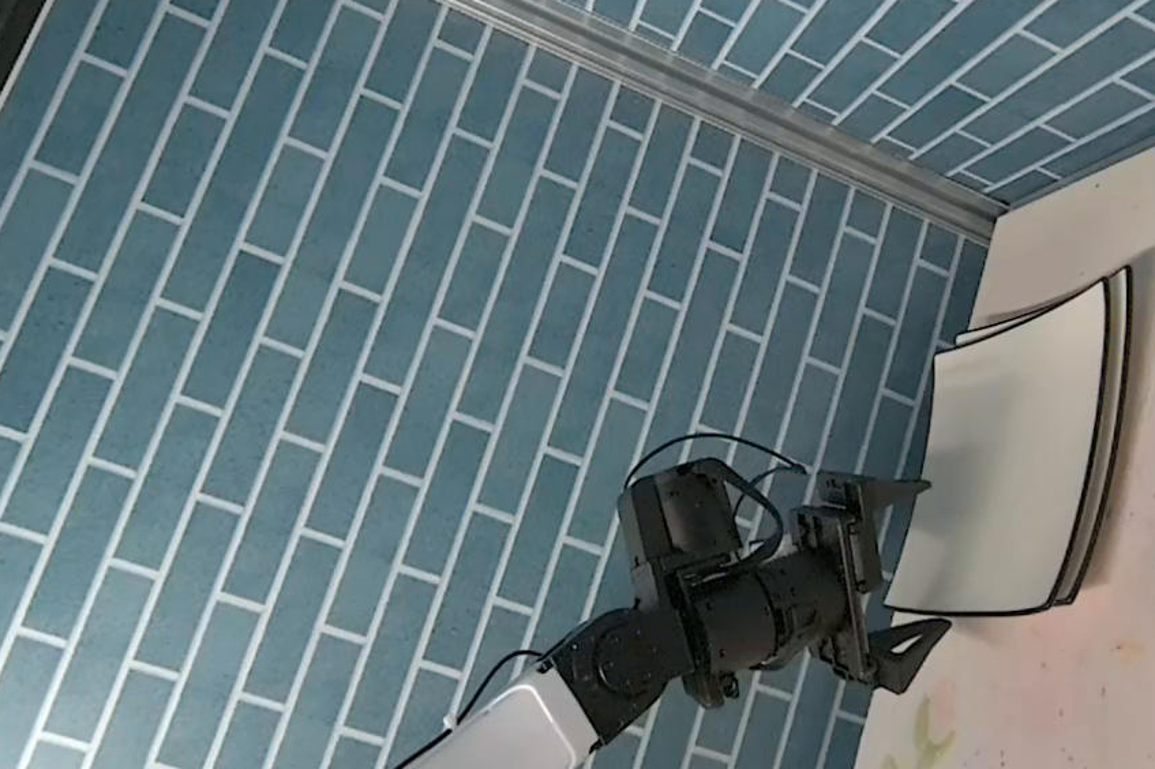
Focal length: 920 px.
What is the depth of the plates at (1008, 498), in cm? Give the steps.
Actual size ≈ 22.8 cm
Edge pixels: (986, 617), (1046, 302)
Apparent size = √((1046 − 986)² + (617 − 302)²) = 321 px
Depth = focal length × actual size / apparent size = 920 × 22.8 / 321 = 65.3 cm
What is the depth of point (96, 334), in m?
0.735
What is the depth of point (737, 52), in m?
0.811
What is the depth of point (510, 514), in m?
0.798
